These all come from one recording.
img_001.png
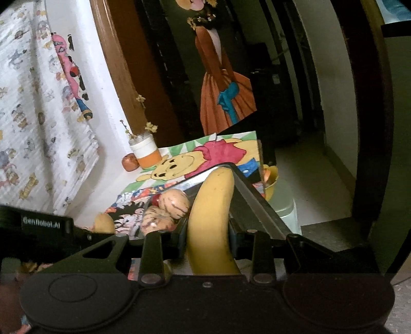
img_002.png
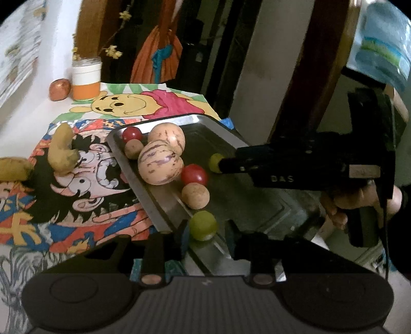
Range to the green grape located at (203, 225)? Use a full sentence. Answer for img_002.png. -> The green grape located at (203, 225) appears at a camera distance of 15.4 centimeters.
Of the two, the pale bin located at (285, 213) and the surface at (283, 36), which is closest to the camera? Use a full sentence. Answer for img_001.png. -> Depth-wise, of the pale bin located at (285, 213) and the surface at (283, 36), the nearer is the pale bin located at (285, 213).
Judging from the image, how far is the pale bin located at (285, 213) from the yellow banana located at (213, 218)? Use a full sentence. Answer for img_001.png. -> The distance separating the pale bin located at (285, 213) and the yellow banana located at (213, 218) is roughly 59.3 centimeters.
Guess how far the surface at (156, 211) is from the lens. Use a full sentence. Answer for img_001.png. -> In camera coordinates, the surface at (156, 211) has a depth of 28.8 centimeters.
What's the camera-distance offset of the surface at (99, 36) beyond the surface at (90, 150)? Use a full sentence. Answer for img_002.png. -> The extra depth of the surface at (99, 36) over the surface at (90, 150) is 11.2 centimeters.
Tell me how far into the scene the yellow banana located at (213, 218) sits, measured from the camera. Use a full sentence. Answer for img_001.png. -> The yellow banana located at (213, 218) has a depth from the camera of 12.5 centimeters.
